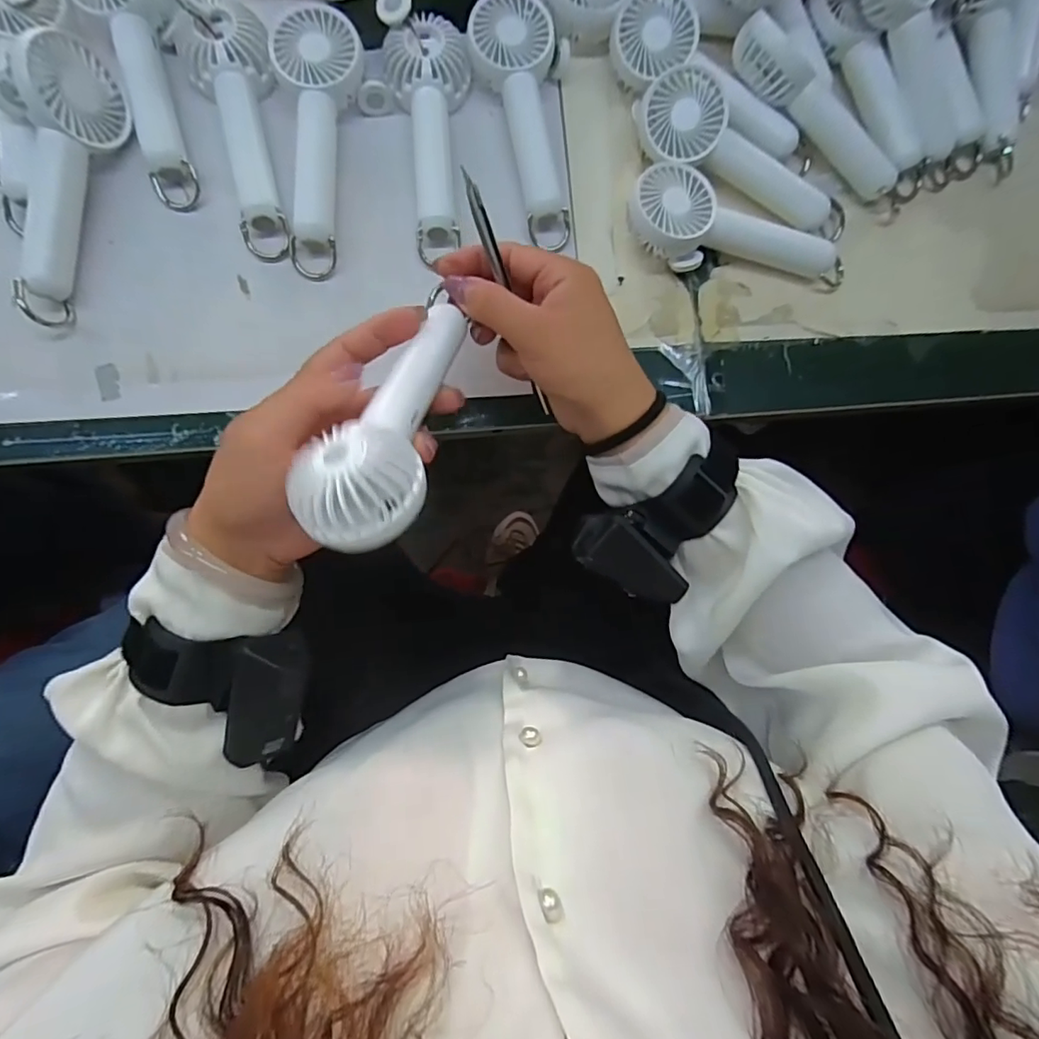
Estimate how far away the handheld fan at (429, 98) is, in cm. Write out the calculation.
Opposite edges: (415, 14), (458, 247)
True size ~ 15.8 cm
Apparent size = sqrt((458 - 415)**2 + (247 - 14)**2) = 237 px
Focal length ~ 550 px
Distance from the camera = focal length * true size / apparent size = 550 * 15.8 / 237 = 36.7 cm
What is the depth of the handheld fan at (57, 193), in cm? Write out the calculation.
Opposite edges: (61, 28), (67, 326)
True size ~ 17.8 cm
Apparent size = sqrt((67 - 61)**2 + (326 - 28)**2) = 298 px
Distance from the camera = focal length * true size / apparent size = 550 * 17.8 / 298 = 32.9 cm
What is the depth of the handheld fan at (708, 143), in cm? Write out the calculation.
Opposite edges: (660, 75), (814, 233)
True size ~ 15.5 cm
Apparent size = sqrt((814 - 660)**2 + (233 - 75)**2) = 221 px
Distance from the camera = focal length * true size / apparent size = 550 * 15.5 / 221 = 38.6 cm
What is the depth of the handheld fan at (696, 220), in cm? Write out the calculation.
Opposite edges: (639, 176), (838, 283)
True size ~ 15.6 cm
Apparent size = sqrt((838 - 639)**2 + (283 - 176)**2) = 226 px
Distance from the camera = focal length * true size / apparent size = 550 * 15.6 / 226 = 38.0 cm
